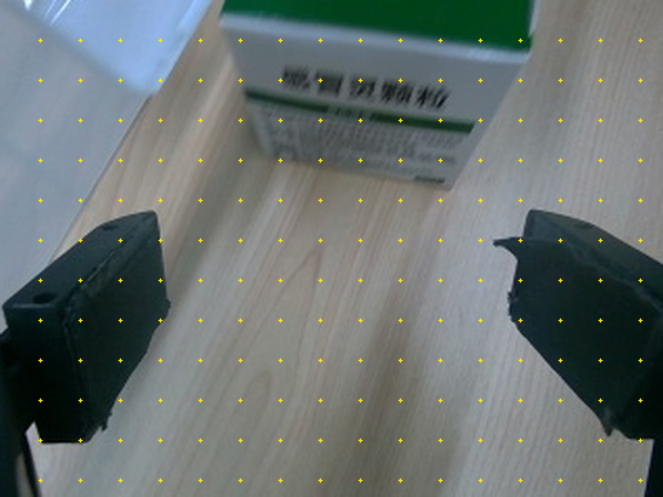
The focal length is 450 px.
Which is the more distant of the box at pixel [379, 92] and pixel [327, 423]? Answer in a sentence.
That would be pixel [327, 423].
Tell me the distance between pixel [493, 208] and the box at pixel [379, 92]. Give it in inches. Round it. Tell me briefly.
Around 3 inches.
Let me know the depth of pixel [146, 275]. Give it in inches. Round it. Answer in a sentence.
Pixel [146, 275] sits about 4 inches away.
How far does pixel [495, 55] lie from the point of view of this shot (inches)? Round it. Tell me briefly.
4 inches.
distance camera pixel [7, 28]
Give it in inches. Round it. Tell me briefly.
Estimated at 8 inches.
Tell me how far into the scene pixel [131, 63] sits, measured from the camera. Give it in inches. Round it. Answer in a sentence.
I'd say 8 inches.
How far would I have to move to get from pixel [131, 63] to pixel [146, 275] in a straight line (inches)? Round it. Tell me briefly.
Estimated: 6 inches.
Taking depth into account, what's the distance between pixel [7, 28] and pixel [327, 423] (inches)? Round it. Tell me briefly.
Around 9 inches, point to point.
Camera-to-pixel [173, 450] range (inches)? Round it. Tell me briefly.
About 6 inches from the camera.
